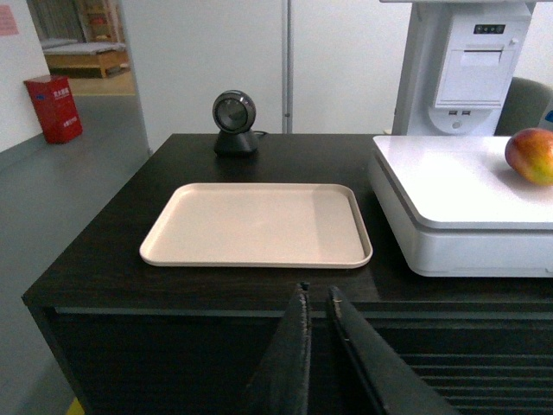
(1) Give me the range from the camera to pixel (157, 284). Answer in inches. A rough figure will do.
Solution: 16 inches or so.
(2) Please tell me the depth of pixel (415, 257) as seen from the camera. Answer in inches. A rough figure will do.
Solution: Approximately 15 inches.
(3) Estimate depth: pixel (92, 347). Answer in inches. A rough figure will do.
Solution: About 17 inches from the camera.
